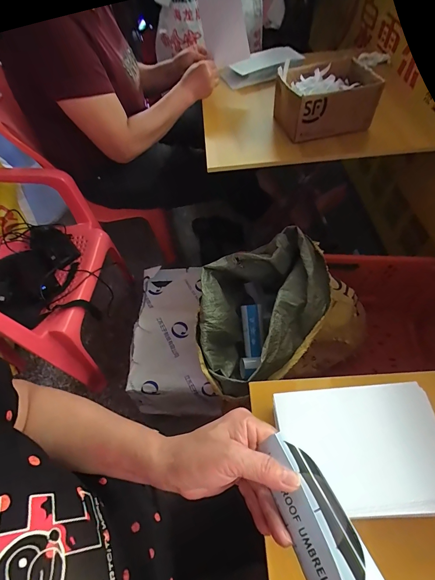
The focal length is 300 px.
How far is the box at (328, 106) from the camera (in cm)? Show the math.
Edges: (274, 97), (380, 97)
True span ≈ 26.9 cm
Span in pixels = 380 - 274 = 106 px
Depth = focal length × true span / span in pixels = 300 × 26.9 / 106 = 76.1 cm
